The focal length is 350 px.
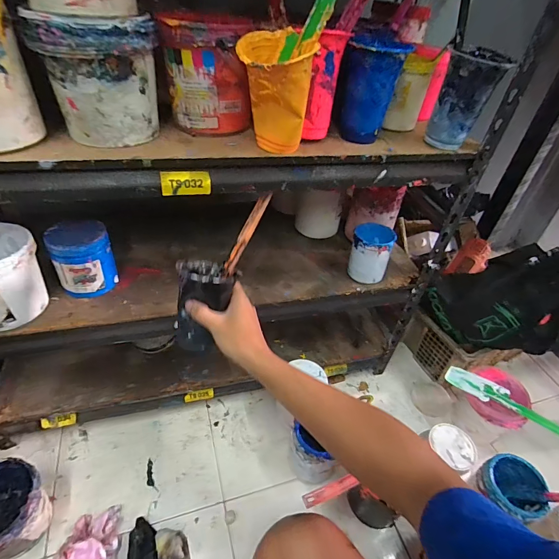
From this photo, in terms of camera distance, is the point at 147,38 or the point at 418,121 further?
the point at 418,121

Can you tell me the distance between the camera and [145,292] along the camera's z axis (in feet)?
2.082

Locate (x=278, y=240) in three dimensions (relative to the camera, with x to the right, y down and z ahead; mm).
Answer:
(-3, -90, 805)

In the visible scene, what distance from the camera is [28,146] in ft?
1.293

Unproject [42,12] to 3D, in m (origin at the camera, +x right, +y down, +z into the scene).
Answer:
(-0.225, -0.254, 0.333)

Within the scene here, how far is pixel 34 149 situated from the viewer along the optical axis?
0.392 metres

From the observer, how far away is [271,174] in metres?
0.459

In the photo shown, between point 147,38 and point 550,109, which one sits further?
point 550,109

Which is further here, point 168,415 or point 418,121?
point 168,415

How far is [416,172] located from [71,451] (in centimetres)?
84.4

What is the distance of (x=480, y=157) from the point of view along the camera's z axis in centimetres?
52.6

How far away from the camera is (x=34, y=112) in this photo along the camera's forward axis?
0.393 metres

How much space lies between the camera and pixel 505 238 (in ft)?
5.001

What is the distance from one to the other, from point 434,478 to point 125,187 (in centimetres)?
47.3

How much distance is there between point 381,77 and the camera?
0.447 m

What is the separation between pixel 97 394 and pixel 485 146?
84.1cm

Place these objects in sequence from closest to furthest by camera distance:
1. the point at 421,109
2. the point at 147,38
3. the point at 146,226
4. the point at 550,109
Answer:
the point at 147,38
the point at 421,109
the point at 146,226
the point at 550,109

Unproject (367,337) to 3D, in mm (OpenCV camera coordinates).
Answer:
(232, 152, 919)

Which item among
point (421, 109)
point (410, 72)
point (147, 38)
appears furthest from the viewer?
point (421, 109)

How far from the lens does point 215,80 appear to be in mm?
426

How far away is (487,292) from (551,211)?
951 mm

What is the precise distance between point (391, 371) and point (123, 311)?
2.272 ft

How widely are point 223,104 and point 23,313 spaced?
16.97 inches
